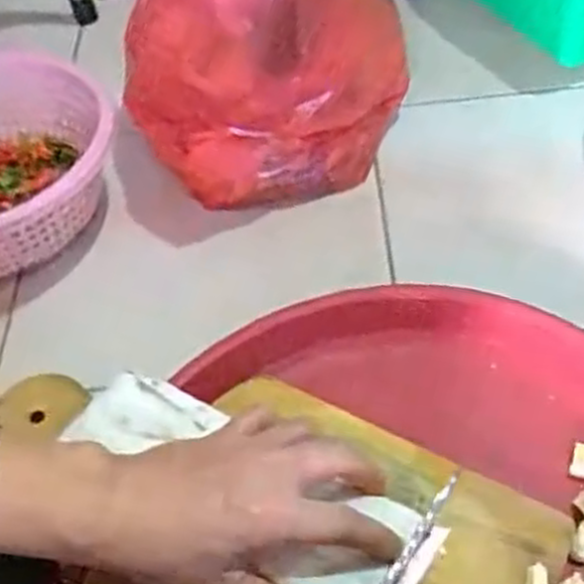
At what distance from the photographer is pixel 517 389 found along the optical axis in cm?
51.7

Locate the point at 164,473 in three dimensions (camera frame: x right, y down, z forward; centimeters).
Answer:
(-5.9, 8.6, 37.5)

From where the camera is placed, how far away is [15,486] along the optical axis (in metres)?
0.353

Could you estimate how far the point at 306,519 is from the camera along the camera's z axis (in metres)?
0.372

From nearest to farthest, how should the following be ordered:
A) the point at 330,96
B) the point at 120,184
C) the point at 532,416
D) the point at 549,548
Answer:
the point at 549,548 → the point at 532,416 → the point at 330,96 → the point at 120,184

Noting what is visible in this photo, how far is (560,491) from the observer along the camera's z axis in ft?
1.548

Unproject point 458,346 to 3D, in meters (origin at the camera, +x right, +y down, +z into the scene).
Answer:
(0.116, 0.038, 0.535)

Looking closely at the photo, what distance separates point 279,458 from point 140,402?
110 millimetres

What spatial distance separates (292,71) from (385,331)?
20.8 cm

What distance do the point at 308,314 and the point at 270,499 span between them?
204mm

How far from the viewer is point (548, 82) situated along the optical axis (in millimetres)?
744

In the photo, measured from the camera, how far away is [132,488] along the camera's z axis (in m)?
0.367

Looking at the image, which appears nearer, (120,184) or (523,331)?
(523,331)

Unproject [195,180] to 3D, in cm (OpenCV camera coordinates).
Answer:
(-7.9, -9.3, 69.1)

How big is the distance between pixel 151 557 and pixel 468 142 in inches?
21.25

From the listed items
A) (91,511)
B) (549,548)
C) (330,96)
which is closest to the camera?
(91,511)

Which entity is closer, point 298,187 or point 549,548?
point 549,548

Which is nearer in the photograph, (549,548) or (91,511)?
(91,511)

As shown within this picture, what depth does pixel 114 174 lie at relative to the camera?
71.2 cm

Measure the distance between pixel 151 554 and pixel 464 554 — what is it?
18.1cm

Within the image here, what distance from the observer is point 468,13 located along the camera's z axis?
853 millimetres

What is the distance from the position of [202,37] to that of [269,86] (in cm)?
5.9

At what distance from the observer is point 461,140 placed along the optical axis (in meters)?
0.768
